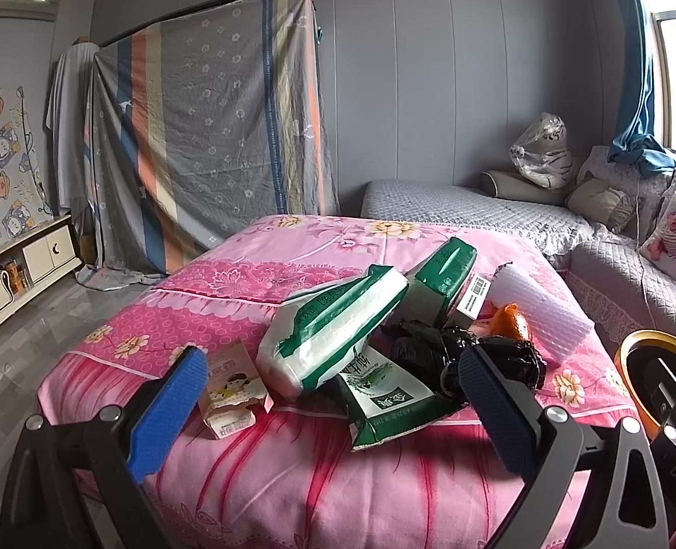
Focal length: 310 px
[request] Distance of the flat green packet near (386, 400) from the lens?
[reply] Around 0.217 metres.
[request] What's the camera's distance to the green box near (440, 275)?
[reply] Around 0.334 metres.
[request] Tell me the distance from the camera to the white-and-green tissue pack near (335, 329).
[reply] Around 0.254 metres.
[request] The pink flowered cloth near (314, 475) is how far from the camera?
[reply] Around 0.186 metres.
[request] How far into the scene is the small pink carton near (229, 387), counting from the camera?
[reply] Around 0.234 metres.
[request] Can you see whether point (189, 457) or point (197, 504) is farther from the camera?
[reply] Point (189, 457).
